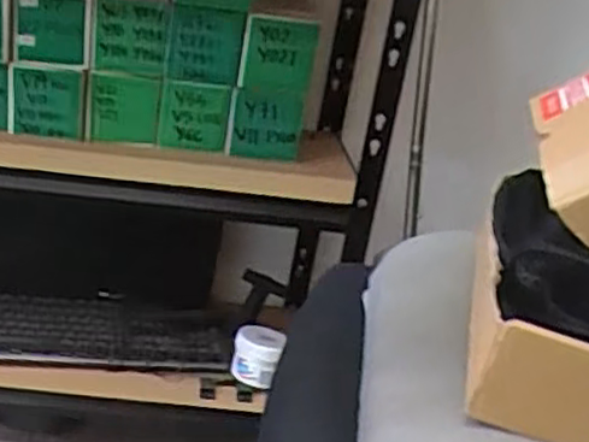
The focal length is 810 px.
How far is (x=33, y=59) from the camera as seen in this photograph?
0.919m

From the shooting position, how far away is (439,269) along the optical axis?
0.718 m

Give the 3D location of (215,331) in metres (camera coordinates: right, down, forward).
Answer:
(-0.115, 0.161, 1.165)

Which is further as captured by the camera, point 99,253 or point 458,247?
point 99,253

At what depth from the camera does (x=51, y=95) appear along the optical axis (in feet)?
3.111

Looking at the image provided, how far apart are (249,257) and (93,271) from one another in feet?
0.712

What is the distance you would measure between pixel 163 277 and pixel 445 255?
51.5 centimetres

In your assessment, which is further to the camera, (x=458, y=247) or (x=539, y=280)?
(x=458, y=247)

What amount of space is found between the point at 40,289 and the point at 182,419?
0.279 meters

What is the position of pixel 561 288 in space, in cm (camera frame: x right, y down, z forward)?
(17.5, 4.5, 55.7)

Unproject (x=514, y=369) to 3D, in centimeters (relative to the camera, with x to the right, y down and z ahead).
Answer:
(12.8, 8.7, 49.2)

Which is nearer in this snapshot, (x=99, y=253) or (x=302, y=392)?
(x=302, y=392)

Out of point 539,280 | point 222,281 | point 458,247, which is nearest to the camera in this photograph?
point 539,280

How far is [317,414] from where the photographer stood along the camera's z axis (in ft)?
2.982

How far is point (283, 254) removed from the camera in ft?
3.580

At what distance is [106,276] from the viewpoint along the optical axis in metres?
1.105

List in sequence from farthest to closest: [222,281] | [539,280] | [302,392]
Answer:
[222,281] > [302,392] > [539,280]

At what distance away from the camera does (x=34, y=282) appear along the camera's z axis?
3.664ft

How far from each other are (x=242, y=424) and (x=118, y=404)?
0.169m

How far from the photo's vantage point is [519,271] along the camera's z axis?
0.547 meters

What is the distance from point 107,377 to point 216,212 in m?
0.311

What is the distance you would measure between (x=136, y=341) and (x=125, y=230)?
8.30 inches

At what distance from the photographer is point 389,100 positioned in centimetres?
90.4
